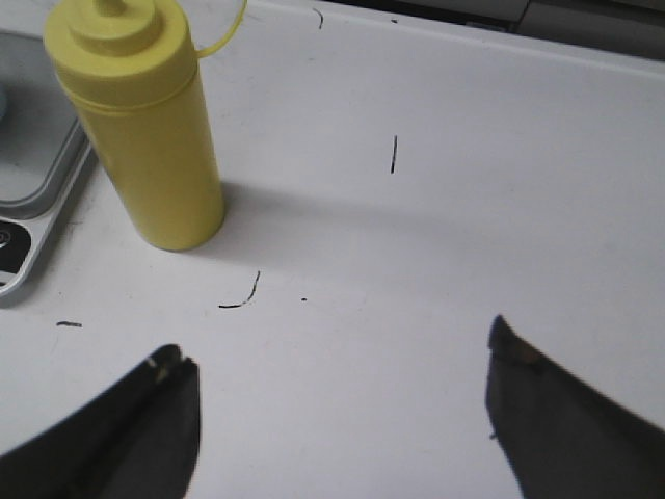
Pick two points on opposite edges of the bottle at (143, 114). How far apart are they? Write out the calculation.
Actual span ≈ 6.3 cm
Edge pixels: (91, 142), (201, 85)
Span in the image = √((201 - 91)² + (142 - 85)²) = 124 px
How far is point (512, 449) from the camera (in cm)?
10.1
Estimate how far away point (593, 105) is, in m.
0.464
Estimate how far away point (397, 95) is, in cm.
44.8
